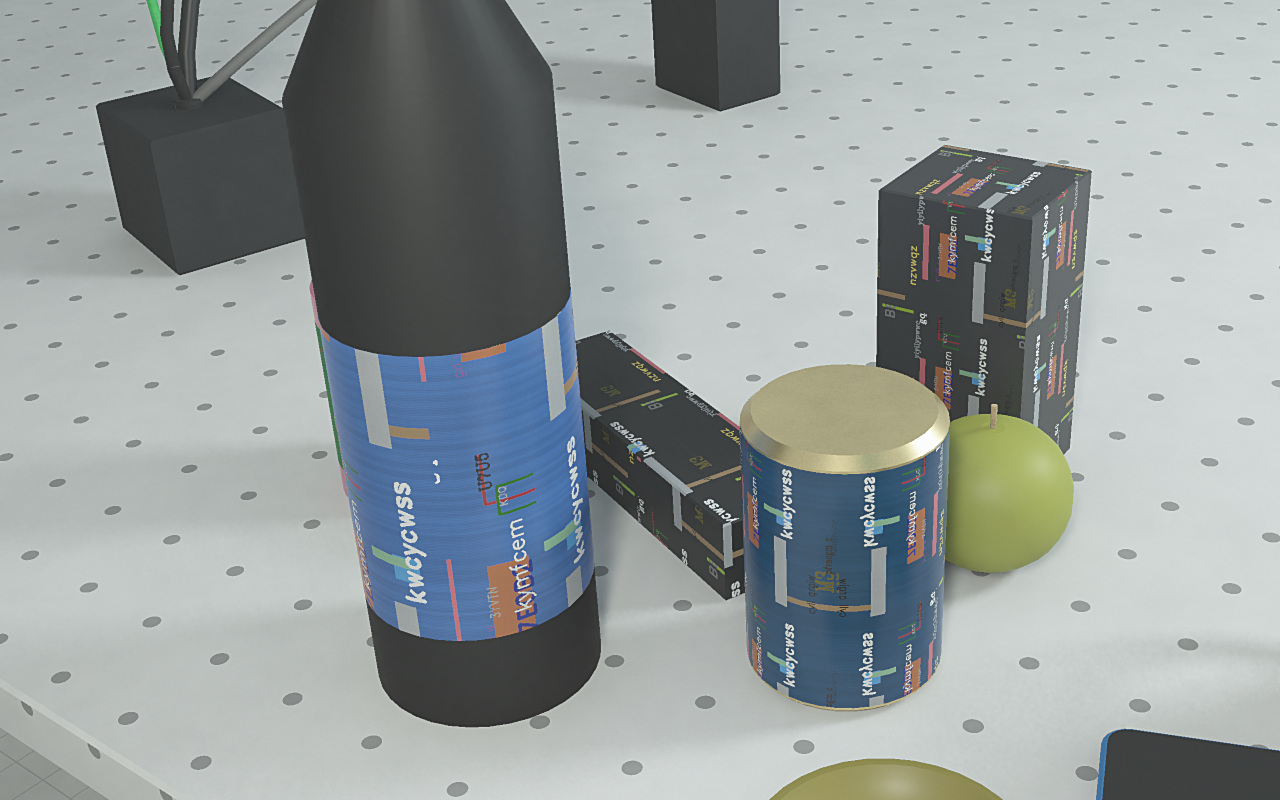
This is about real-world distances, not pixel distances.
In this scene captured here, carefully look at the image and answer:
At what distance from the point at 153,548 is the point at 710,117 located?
1.953 feet

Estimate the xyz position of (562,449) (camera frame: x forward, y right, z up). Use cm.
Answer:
(57.9, -2.7, -1.7)

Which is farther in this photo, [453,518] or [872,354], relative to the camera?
[872,354]

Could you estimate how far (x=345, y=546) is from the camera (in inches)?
28.48

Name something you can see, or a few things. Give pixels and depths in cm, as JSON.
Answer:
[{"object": "box", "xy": [985, 283], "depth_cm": 67.7}]

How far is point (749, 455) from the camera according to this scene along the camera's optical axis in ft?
1.89

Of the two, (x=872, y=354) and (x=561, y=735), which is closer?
(x=561, y=735)

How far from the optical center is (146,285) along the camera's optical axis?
0.98m

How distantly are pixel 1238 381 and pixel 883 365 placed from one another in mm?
202

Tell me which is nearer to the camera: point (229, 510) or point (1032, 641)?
point (1032, 641)

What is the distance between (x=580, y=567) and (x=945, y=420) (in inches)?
5.65

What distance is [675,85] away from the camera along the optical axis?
1233 mm

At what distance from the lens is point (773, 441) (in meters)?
0.57

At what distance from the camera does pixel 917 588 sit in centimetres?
58.5

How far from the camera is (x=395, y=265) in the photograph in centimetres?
52.2

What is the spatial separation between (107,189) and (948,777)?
31.30 inches

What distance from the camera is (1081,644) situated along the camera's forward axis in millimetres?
634

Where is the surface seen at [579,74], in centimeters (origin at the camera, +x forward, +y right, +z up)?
(129.6, -4.8, 25.6)
